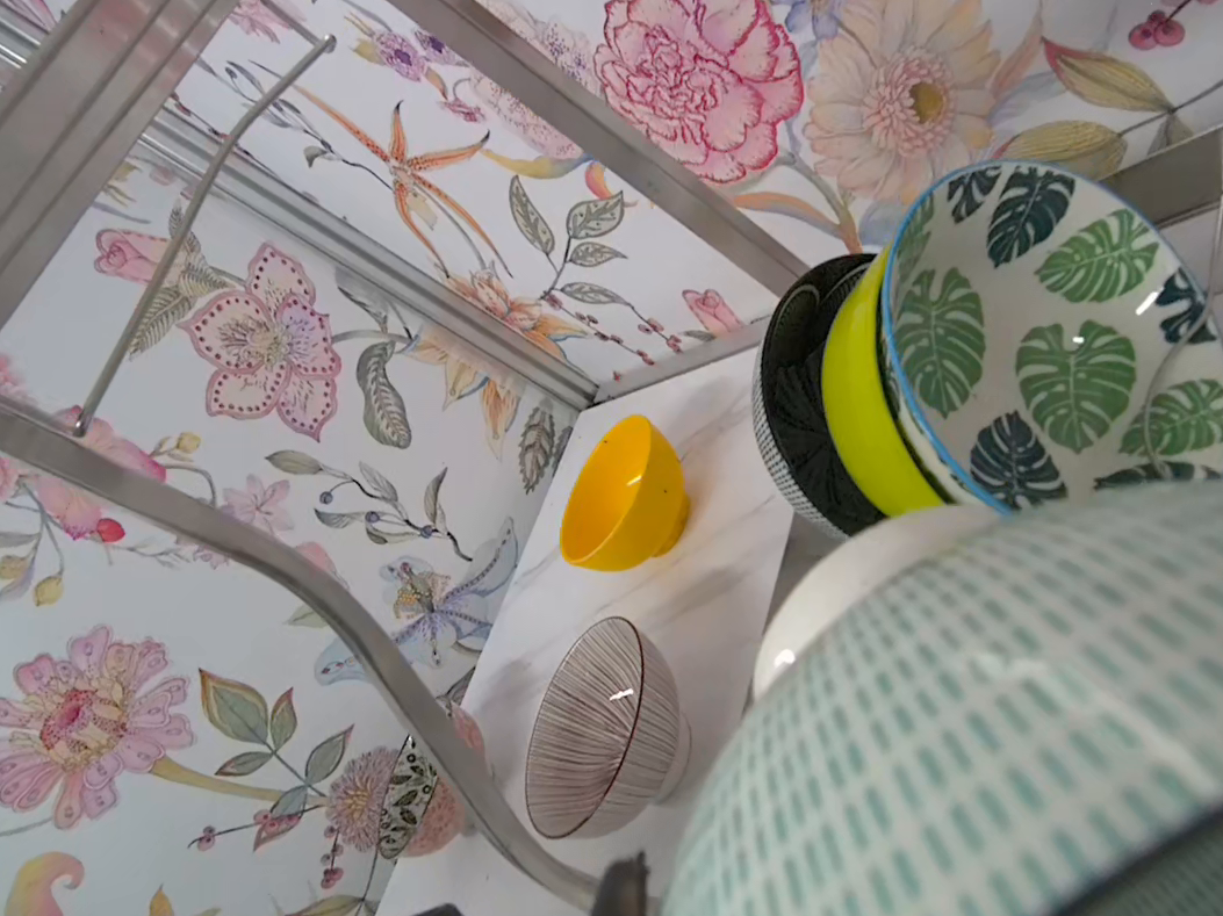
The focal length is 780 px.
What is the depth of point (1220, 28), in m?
0.330
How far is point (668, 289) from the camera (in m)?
0.675
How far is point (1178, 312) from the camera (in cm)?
25.9
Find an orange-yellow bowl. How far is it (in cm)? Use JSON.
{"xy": [623, 542], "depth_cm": 52.1}
